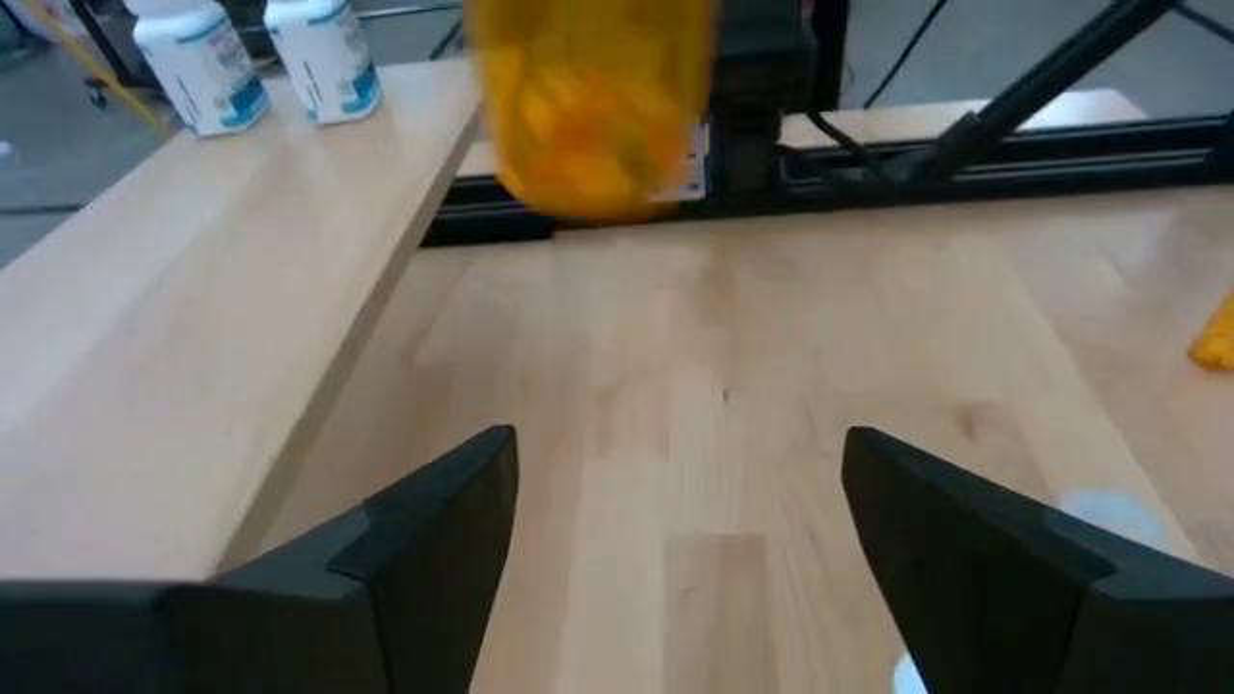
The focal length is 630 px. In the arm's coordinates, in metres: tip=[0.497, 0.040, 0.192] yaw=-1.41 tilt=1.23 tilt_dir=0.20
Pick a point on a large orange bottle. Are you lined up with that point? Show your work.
Large orange bottle: pixel (592, 64)
Spot straight below the gripper: below the picture
Gap right in the picture ≈ -0.007 m
Gap up in the picture ≈ 0.027 m
Picture right, in the arm's axes = (cos(yaw), sin(yaw)) = (cos(-1.41), sin(-1.41)) = (0.160, -0.987)
Picture up, in the arm's axes = (-sin(yaw), cos(yaw)) = (0.987, 0.160)
Move = gap right × picture right + gap up × picture up = -0.007 × (0.160, -0.987) + 0.027 × (0.987, 0.160) = (0.026, 0.011) m
Target = tip + move = (0.497, 0.040) + (0.026, 0.011) = (0.523, 0.051) m
Distance to move = √(0.026² + 0.011²) = 0.028 m
Lined up (within 0.02 m)? 0.028 ≥ 0.02, so no
